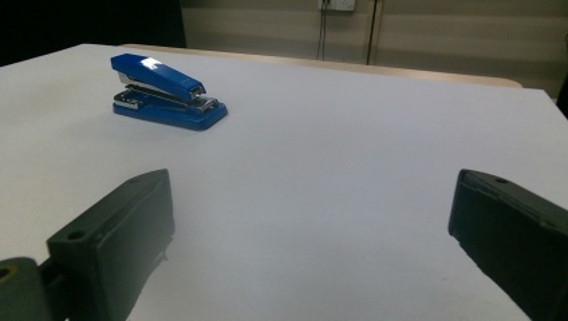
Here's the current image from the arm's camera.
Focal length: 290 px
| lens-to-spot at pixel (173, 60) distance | 49 centimeters. |
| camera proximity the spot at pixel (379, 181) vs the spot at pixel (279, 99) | The spot at pixel (379, 181). |
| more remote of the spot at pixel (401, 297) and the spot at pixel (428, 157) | The spot at pixel (428, 157). |
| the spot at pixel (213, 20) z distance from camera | 156 centimeters. |
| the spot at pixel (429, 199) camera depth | 20 centimeters. |
